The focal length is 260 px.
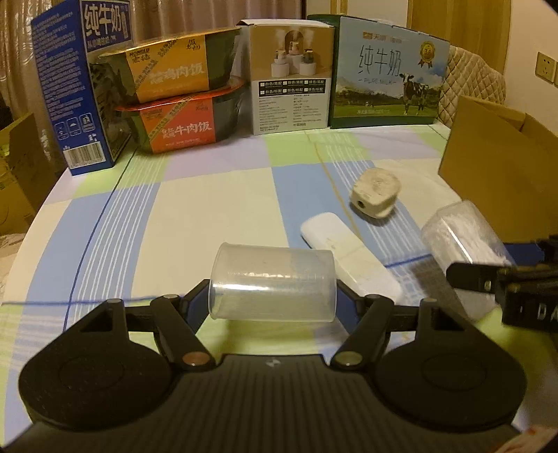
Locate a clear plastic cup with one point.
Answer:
[274,284]

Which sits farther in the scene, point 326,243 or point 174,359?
point 326,243

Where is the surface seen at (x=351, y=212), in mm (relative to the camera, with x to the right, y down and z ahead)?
(84, -9, 269)

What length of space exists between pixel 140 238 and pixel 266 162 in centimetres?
18.8

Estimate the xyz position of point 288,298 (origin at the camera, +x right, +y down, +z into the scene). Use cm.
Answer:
(0.8, 4.0, 13.1)

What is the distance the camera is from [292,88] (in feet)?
1.183

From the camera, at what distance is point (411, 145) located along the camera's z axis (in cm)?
38.8

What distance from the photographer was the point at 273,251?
0.150 meters

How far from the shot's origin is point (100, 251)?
228mm

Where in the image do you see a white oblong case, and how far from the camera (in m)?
[345, 251], 0.212 m

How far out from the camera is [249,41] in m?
0.296

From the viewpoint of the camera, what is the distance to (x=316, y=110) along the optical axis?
397 millimetres

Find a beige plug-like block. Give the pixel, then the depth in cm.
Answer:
[375, 193], 23.8 cm

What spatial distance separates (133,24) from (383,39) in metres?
1.105

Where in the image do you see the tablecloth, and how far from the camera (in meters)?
(195,209), 0.275 meters

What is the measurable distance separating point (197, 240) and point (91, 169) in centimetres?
25.7

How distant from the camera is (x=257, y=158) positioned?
1.143ft

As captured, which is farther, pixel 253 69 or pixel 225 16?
pixel 225 16

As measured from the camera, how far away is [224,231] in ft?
0.824

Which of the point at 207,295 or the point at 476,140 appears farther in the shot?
the point at 476,140

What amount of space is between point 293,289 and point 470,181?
28.9 cm
